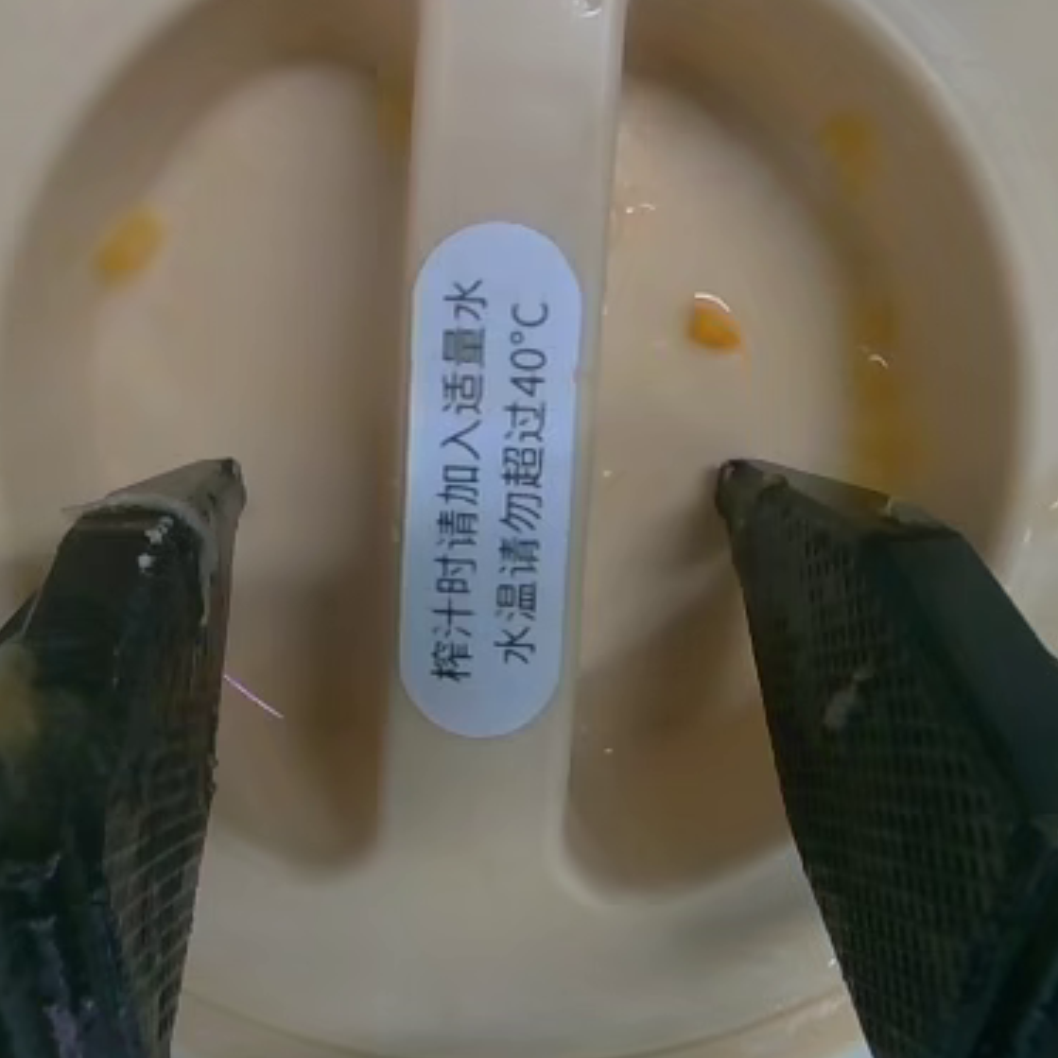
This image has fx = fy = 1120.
Side to side, the width of the white label at <500, 319> is about 0.012 meters.
In this image, the depth of the white label at <500, 319> is roughly 0.082 meters.
The longest measurement of the white label at <500, 319> is around 0.039 meters.
